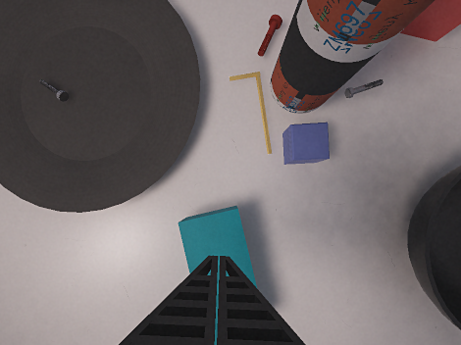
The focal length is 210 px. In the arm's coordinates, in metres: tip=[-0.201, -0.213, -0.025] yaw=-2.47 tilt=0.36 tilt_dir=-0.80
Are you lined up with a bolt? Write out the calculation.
Bolt: at (370, 85)
Spot straight below the gripper: (222, 233)
Offset right in the image ~ 0.121 m
Offset up in the image ~ 0.127 m
Image right, in the arm's axes = (cos(yaw), sin(yaw)) = (cos(-2.47), sin(-2.47)) = (-0.783, -0.622)
Image up, in the arm's axes = (-sin(yaw), cos(yaw)) = (0.622, -0.783)
Move = offset right * image right + offset up * image up = 0.121 * (-0.783, -0.622) + 0.127 * (0.622, -0.783) = (-0.016, -0.175) m
Target = tip + move = (-0.201, -0.213) + (-0.016, -0.175) = (-0.217, -0.388) m
Length of the move = sqrt((-0.016)**2 + (-0.175)**2) = 0.176 m
Lined up (within 0.02 m)? 0.176 >= 0.02, so no
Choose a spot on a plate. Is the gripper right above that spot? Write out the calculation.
Plate: at (105, 110)
Spot straight below the gripper: (222, 233)
Offset right in the image ~ -0.113 m
Offset up in the image ~ 0.102 m
Image right, in the arm's axes = (cos(yaw), sin(yaw)) = (cos(-2.47), sin(-2.47)) = (-0.783, -0.622)
Image up, in the arm's axes = (-sin(yaw), cos(yaw)) = (0.622, -0.783)
Move = offset right * image right + offset up * image up = -0.113 * (-0.783, -0.622) + 0.102 * (0.622, -0.783) = (0.152, -0.010) m
Target = tip + move = (-0.201, -0.213) + (0.152, -0.010) = (-0.049, -0.223) m
Length of the move = sqrt(0.152**2 + (-0.010)**2) = 0.152 m
Lined up (within 0.02 m)? 0.152 >= 0.02, so no
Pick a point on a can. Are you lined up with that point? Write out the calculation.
Can: at (333, 46)
Spot straight below the gripper: (222, 233)
Offset right in the image ~ 0.053 m
Offset up in the image ~ 0.105 m
Image right, in the arm's axes = (cos(yaw), sin(yaw)) = (cos(-2.47), sin(-2.47)) = (-0.783, -0.622)
Image up, in the arm's axes = (-sin(yaw), cos(yaw)) = (0.622, -0.783)
Move = offset right * image right + offset up * image up = 0.053 * (-0.783, -0.622) + 0.105 * (0.622, -0.783) = (0.024, -0.115) m
Target = tip + move = (-0.201, -0.213) + (0.024, -0.115) = (-0.177, -0.328) m
Length of the move = sqrt(0.024**2 + (-0.115)**2) = 0.117 m
Lined up (within 0.02 m)? 0.117 >= 0.02, so no
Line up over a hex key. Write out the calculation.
Hex key: at (261, 104)
Spot straight below the gripper: (222, 233)
Offset right in the image ~ 0.029 m
Offset up in the image ~ 0.111 m
Image right, in the arm's axes = (cos(yaw), sin(yaw)) = (cos(-2.47), sin(-2.47)) = (-0.783, -0.622)
Image up, in the arm's axes = (-sin(yaw), cos(yaw)) = (0.622, -0.783)
Move = offset right * image right + offset up * image up = 0.029 * (-0.783, -0.622) + 0.111 * (0.622, -0.783) = (0.046, -0.105) m
Target = tip + move = (-0.201, -0.213) + (0.046, -0.105) = (-0.155, -0.318) m
Length of the move = sqrt(0.046**2 + (-0.105)**2) = 0.115 m
Already lined up (within 0.02 m)? 0.115 >= 0.02, so no
